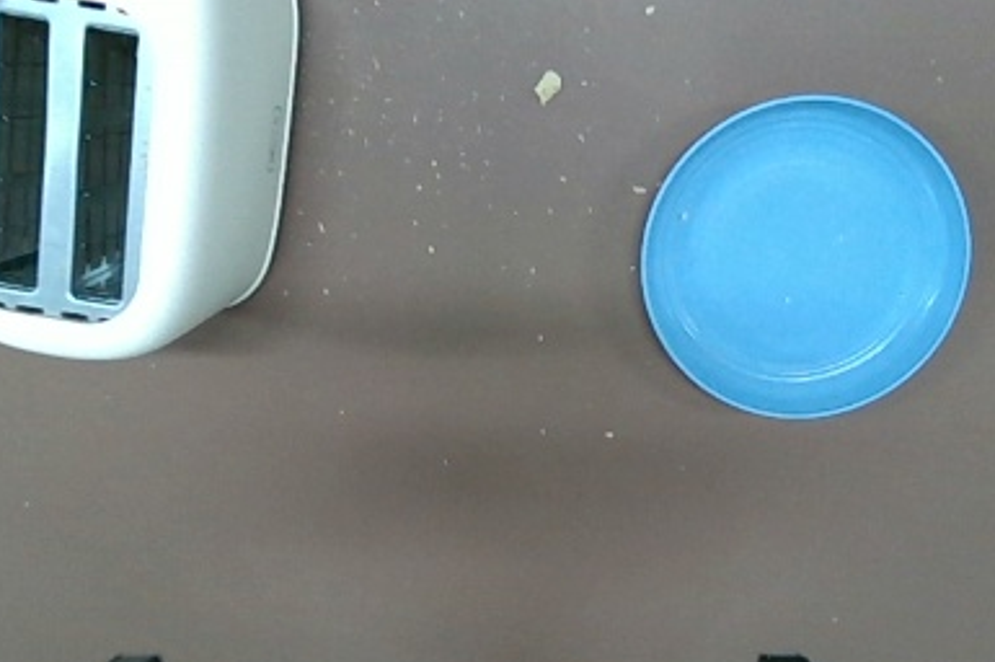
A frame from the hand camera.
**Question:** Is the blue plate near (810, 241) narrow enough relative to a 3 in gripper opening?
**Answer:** no

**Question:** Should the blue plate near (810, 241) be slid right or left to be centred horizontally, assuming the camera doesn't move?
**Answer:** left

